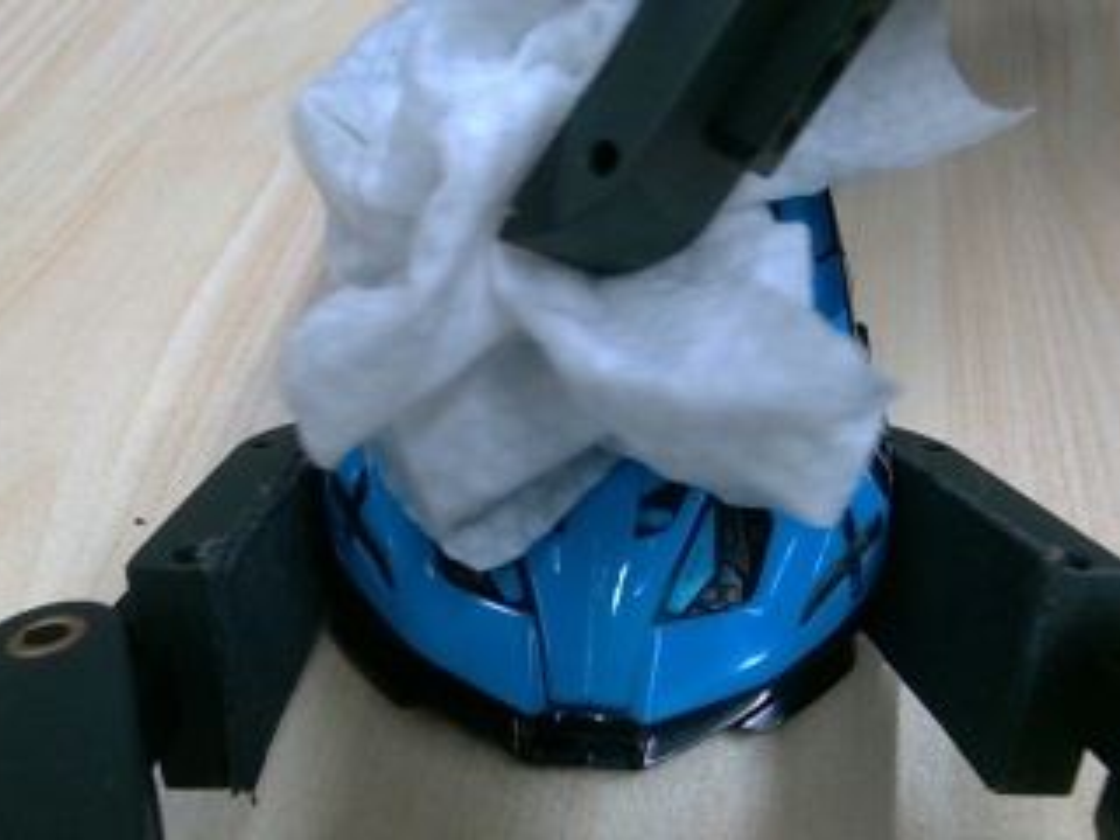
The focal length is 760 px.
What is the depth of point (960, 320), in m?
0.127
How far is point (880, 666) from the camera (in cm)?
9.7
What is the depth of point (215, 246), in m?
0.135
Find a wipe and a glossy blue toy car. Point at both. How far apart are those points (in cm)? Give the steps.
Wipe: at (509, 372), depth ≈ 6.2 cm
Glossy blue toy car: at (656, 635), depth ≈ 7.3 cm
Offset in the image plane ≈ 2.8 cm
Depth offset = 7.3 - 6.2 = 1.1 cm
Distance = sqrt(offset in the image plane^2 + depth offset^2) = sqrt(2.8^2 + 1.1^2) = 3.0 cm
